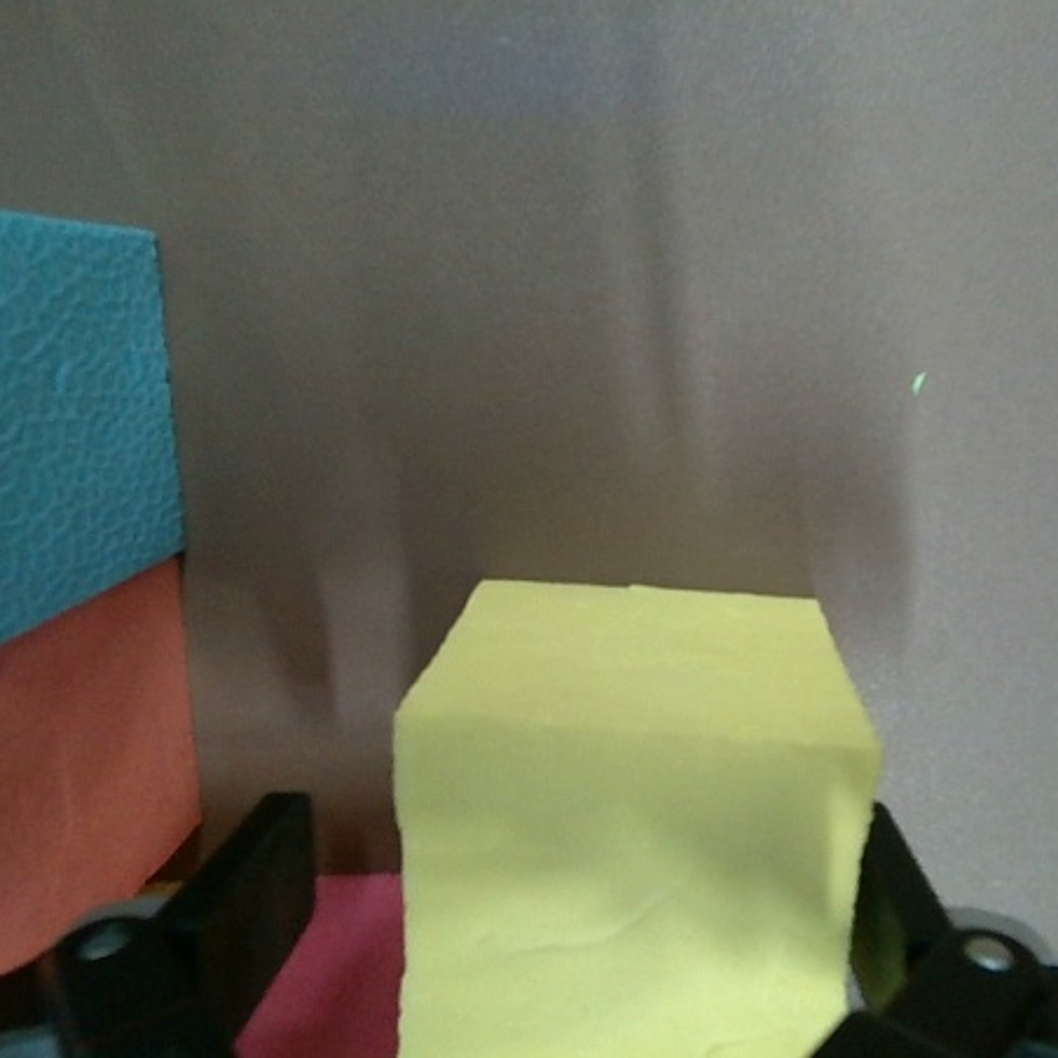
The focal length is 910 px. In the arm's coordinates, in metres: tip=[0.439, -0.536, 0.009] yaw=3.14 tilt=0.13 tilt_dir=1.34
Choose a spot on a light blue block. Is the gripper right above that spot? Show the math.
Light blue block: pixel (19, 427)
Spot straight below the gripper: (577, 849)
Offset right in the picture ≈ -0.074 m
Offset up in the picture ≈ 0.081 m
Picture right, in the arm's axes = (cos(yaw), sin(yaw)) = (cos(3.14), sin(3.14)) = (-1.000, 0.002)
Picture up, in the arm's axes = (-sin(yaw), cos(yaw)) = (-0.002, -1.000)
Move = offset right × picture right + offset up × picture up = -0.074 × (-1.000, 0.002) + 0.081 × (-0.002, -1.000) = (0.074, -0.081) m
Goal = tip + move = (0.439, -0.536) + (0.074, -0.081) = (0.513, -0.617) m
Length of the move = √(0.074² + (-0.081)²) = 0.110 m
Lined up (within 0.02 m)? 0.110 ≥ 0.02, so no
